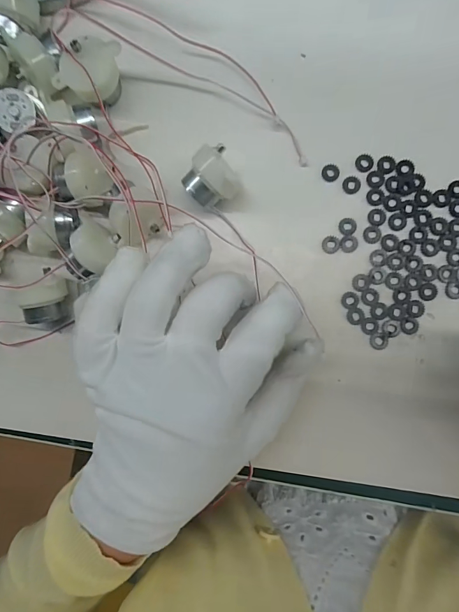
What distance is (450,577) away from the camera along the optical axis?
193mm

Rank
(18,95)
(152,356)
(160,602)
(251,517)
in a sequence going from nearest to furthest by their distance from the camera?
(152,356) < (160,602) < (18,95) < (251,517)

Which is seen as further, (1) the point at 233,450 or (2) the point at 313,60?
(2) the point at 313,60

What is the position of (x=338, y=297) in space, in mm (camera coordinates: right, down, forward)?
(67, -5, 225)

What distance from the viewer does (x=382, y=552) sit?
0.212m

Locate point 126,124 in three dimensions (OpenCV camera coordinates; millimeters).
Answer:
(-67, -117, 237)

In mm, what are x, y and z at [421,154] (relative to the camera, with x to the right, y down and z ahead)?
(115, -91, 225)

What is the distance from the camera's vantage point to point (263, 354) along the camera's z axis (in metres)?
0.169

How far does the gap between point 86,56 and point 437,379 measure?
28.1cm

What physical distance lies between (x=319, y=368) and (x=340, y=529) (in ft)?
0.356

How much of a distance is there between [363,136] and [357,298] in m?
0.101

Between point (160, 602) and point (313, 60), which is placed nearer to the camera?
point (160, 602)

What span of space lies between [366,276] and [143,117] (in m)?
0.176

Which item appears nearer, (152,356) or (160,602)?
(152,356)

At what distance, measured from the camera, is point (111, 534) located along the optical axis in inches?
6.93

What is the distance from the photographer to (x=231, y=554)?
8.08 inches

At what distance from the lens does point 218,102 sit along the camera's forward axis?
23.3 cm

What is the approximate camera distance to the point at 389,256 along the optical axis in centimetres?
22.2

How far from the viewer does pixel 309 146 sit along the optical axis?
9.06 inches

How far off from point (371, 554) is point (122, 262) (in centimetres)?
22.0

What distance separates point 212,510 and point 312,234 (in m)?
0.198

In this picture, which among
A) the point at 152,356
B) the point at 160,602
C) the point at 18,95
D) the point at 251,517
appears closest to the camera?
the point at 152,356

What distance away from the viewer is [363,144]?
0.228 meters
